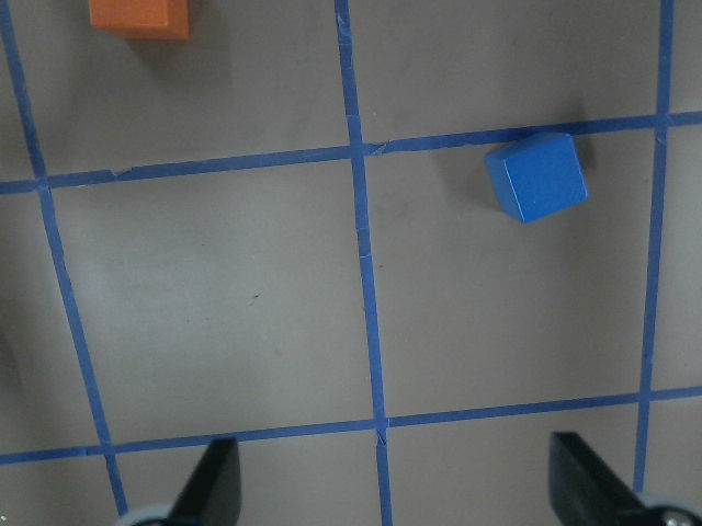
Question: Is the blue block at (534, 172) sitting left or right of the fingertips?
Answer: right

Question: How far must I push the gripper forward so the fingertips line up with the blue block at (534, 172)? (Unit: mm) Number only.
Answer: 204

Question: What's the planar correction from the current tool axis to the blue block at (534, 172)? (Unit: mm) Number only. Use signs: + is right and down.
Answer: (113, -98)

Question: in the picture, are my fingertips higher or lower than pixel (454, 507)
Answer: higher

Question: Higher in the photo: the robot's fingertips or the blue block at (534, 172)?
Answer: the blue block at (534, 172)

